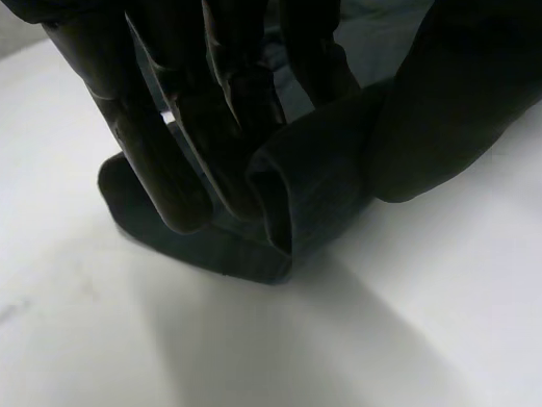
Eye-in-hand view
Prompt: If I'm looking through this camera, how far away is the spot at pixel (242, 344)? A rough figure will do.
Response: approximately 18 cm

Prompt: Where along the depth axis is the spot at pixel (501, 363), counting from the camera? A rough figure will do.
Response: approximately 16 cm

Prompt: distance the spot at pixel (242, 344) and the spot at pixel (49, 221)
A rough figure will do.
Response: approximately 19 cm

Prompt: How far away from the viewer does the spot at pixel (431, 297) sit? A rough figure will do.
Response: approximately 18 cm

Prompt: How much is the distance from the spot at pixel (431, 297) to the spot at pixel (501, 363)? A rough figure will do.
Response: approximately 4 cm

